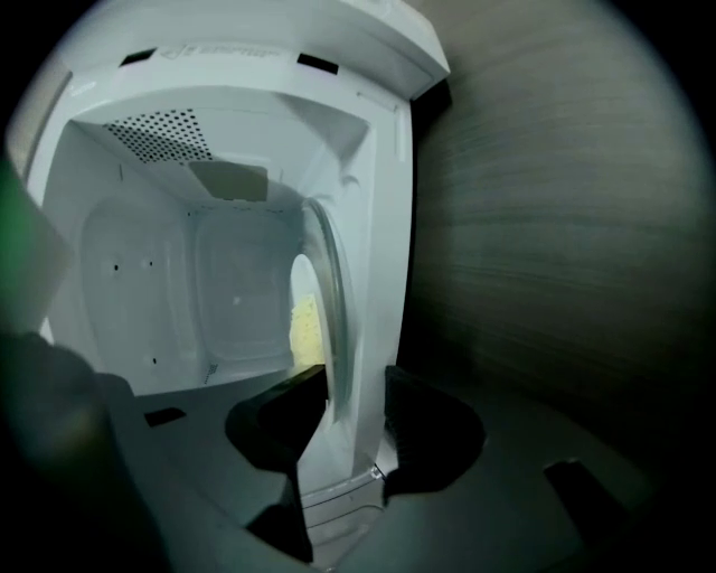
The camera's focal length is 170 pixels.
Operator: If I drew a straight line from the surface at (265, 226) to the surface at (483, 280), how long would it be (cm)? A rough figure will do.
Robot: 33
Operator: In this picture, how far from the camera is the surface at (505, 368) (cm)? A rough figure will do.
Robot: 6
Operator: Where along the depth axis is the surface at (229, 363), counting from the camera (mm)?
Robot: 273
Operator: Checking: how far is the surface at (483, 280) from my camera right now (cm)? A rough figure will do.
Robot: 7
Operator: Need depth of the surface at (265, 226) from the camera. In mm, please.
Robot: 279
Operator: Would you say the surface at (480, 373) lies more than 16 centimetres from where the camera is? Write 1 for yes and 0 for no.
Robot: 0
